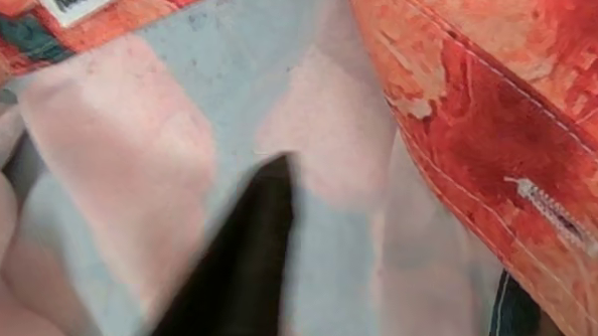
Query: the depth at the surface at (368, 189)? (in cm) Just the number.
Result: 15.2
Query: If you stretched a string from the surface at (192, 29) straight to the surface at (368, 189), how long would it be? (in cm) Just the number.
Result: 7.4
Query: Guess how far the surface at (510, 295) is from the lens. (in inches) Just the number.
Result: 4.7
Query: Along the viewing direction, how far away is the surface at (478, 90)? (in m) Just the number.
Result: 0.109
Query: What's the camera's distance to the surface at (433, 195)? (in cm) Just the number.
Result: 13.7
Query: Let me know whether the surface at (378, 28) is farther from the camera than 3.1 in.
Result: Yes.
